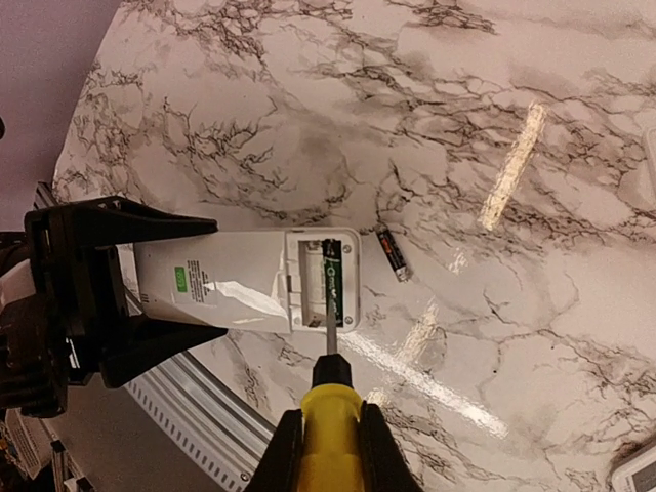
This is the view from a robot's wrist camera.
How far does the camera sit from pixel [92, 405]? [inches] 17.8 inches
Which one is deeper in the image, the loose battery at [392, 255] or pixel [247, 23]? pixel [247, 23]
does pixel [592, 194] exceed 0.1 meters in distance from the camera yes
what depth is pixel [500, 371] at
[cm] 21.8 centimeters
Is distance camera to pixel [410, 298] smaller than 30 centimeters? yes
